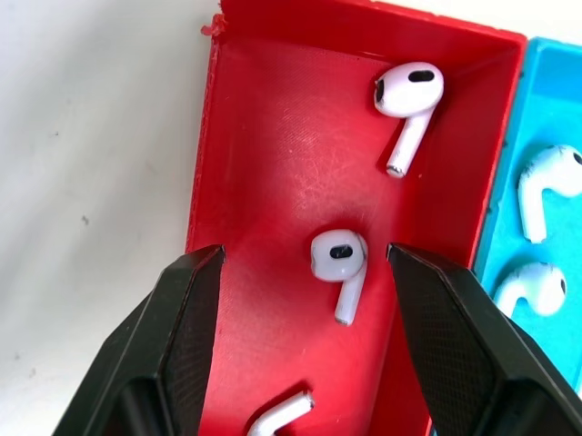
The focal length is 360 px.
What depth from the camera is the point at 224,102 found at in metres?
0.113

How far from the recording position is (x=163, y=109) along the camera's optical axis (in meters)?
0.118

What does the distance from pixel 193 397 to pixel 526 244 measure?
0.119 metres

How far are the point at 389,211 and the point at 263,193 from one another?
43 millimetres

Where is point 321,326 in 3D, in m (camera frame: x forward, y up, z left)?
(0.130, -0.039, -0.013)

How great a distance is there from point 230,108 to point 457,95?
70 millimetres

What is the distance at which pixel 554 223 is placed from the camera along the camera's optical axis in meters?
0.125

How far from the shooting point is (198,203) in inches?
4.71

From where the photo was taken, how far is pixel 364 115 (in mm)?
117

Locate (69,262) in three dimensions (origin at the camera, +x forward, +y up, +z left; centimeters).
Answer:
(12.8, -1.6, 7.8)

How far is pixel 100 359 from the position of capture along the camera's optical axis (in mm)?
62

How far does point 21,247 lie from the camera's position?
125mm

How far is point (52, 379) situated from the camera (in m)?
0.135

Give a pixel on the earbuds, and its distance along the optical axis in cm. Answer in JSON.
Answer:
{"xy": [337, 258], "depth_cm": 11.7}
